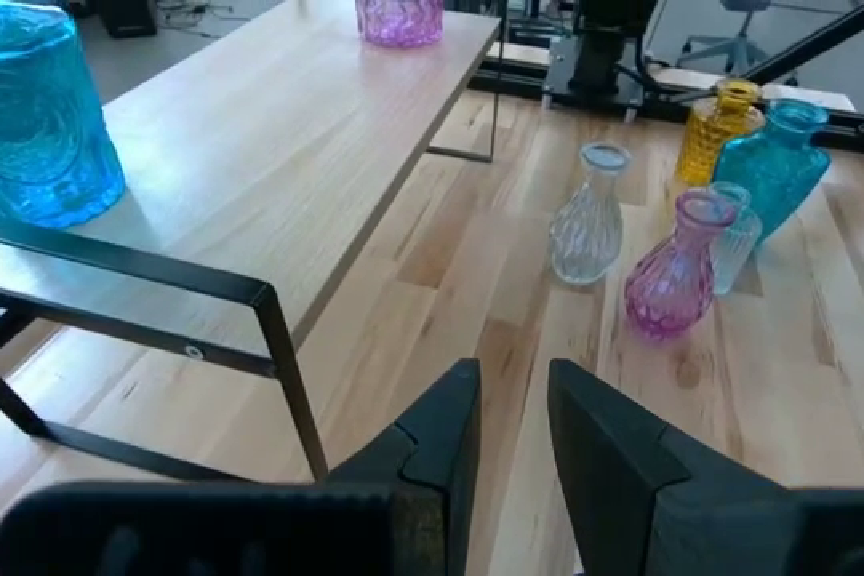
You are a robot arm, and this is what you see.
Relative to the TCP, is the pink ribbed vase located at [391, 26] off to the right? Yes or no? no
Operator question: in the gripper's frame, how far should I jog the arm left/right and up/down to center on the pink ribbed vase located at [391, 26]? 8 cm left and 11 cm up
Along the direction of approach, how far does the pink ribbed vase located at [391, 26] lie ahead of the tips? approx. 35 cm
